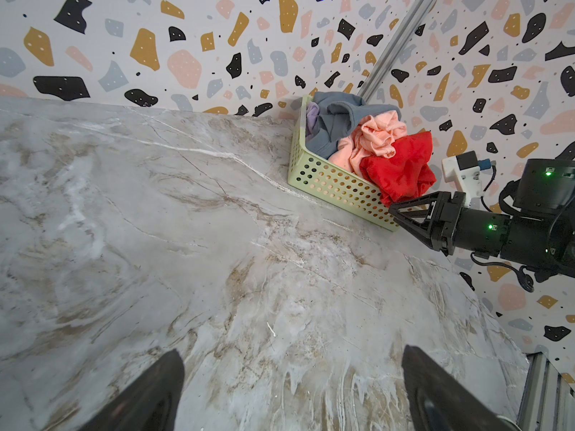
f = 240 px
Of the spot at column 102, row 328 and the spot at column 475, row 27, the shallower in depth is the spot at column 102, row 328.
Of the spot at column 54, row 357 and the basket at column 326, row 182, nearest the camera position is the spot at column 54, row 357.
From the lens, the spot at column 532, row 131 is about 475 millimetres away.
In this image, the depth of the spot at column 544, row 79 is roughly 456 millimetres.
